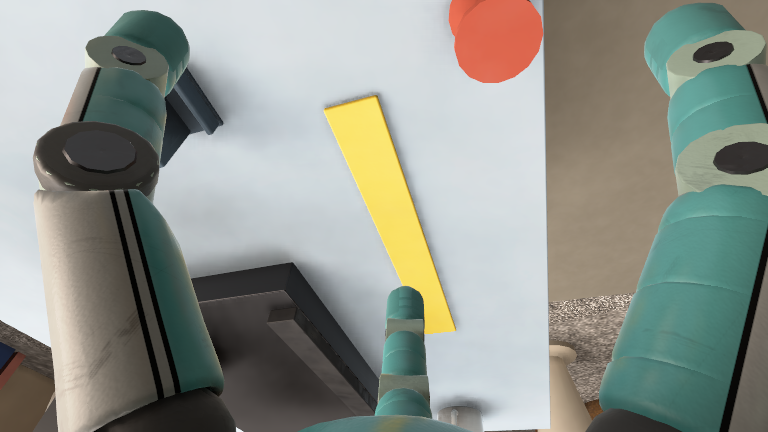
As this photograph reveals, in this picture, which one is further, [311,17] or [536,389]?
[536,389]

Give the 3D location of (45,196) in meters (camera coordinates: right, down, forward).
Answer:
(-0.055, -0.003, 0.062)

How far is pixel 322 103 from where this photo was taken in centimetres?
33.3

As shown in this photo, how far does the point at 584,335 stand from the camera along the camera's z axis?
2074 mm

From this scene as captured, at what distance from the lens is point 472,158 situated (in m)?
0.36

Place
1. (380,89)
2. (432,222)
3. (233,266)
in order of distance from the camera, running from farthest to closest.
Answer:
(233,266)
(432,222)
(380,89)

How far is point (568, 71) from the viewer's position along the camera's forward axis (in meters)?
1.08

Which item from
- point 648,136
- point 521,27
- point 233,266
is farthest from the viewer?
point 648,136

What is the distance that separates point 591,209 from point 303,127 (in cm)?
138.0

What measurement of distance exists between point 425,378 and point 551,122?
4.002ft

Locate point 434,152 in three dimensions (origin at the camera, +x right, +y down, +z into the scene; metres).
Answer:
(0.048, -0.060, 0.363)

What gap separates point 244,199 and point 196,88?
0.13 metres

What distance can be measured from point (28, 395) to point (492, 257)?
149.01 inches

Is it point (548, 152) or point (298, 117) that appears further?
point (548, 152)

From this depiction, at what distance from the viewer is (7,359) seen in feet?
8.31

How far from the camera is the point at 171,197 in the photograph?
42.2cm

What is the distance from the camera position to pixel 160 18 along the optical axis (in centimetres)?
10.2

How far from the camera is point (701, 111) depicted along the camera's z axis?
0.238 feet

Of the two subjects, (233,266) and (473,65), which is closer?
(473,65)

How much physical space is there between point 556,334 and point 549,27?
5.431 ft

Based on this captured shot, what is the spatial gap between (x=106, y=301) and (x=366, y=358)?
66.7 cm

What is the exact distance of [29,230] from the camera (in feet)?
1.56

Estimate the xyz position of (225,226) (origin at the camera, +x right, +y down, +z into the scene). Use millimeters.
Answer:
(-188, 12, 451)
